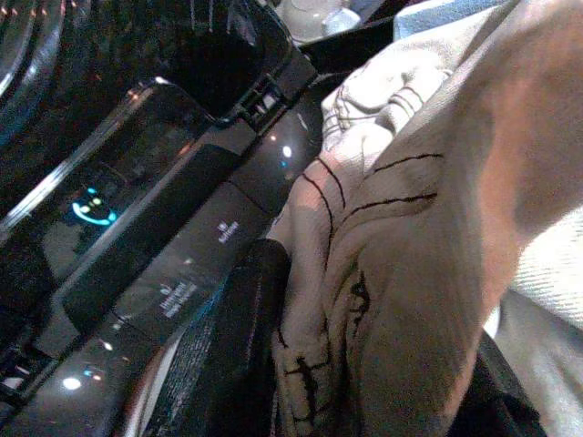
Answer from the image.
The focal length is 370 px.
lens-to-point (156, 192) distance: 315 millimetres
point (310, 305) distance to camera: 73 millimetres
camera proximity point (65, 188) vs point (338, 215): point (338, 215)
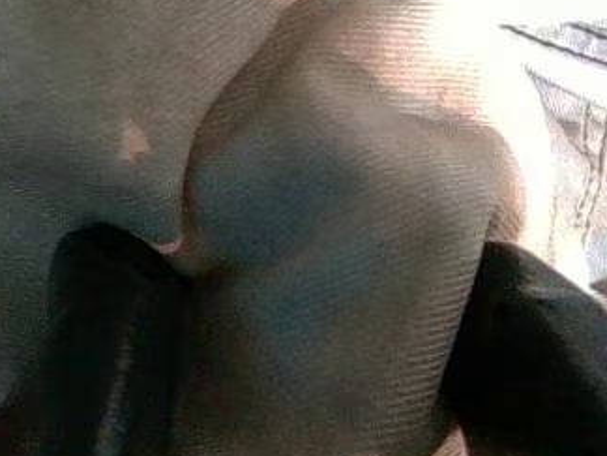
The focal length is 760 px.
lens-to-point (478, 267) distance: 83 millimetres
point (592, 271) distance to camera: 127 millimetres
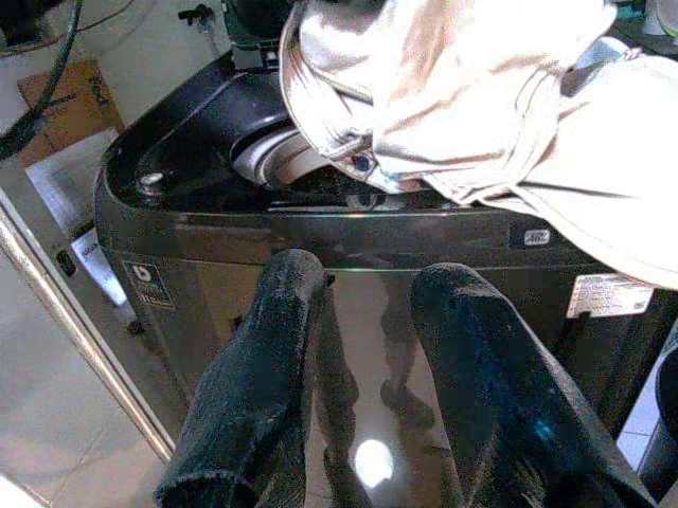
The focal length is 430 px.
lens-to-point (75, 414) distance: 525 millimetres
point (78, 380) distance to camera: 519 millimetres
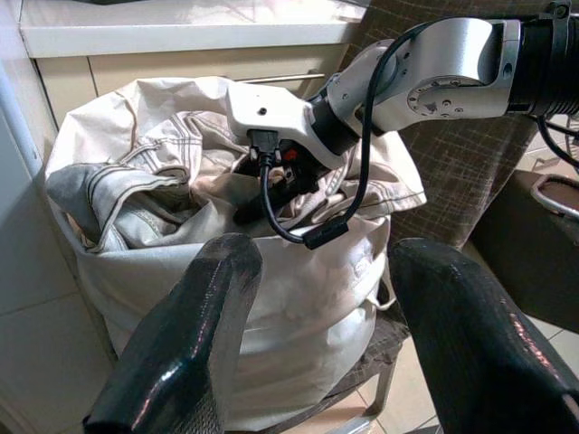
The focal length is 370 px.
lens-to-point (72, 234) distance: 285 millimetres
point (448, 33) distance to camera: 227 millimetres
